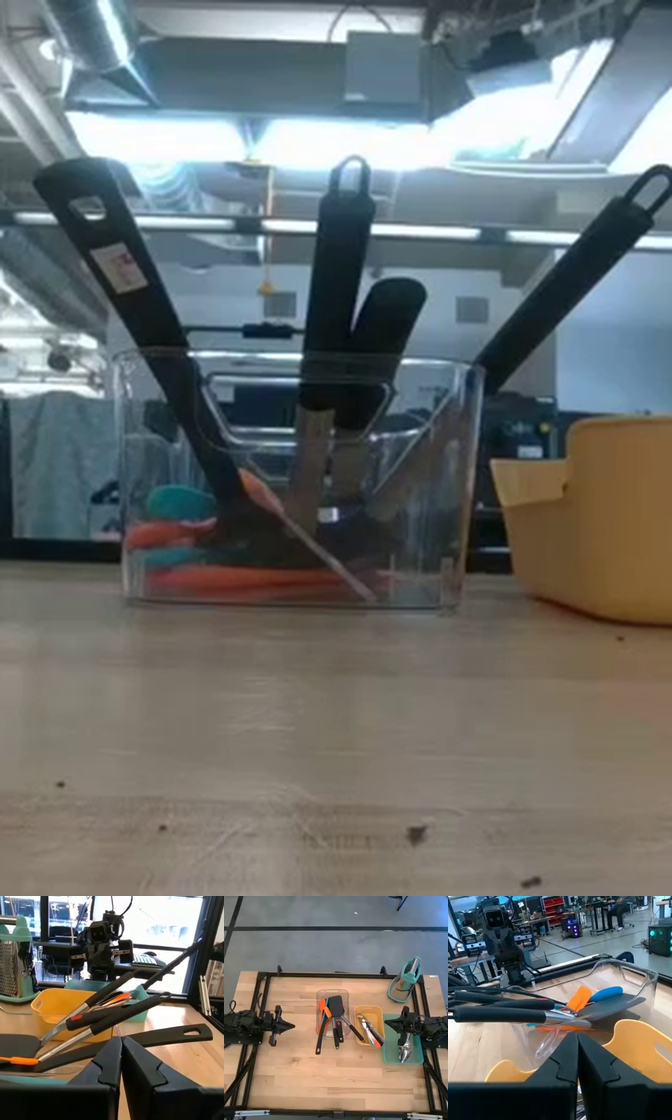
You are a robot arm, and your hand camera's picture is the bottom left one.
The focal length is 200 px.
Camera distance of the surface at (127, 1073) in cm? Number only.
8.7
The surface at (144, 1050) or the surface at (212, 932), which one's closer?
surface at (144, 1050)
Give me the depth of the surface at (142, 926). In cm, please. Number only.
327.1
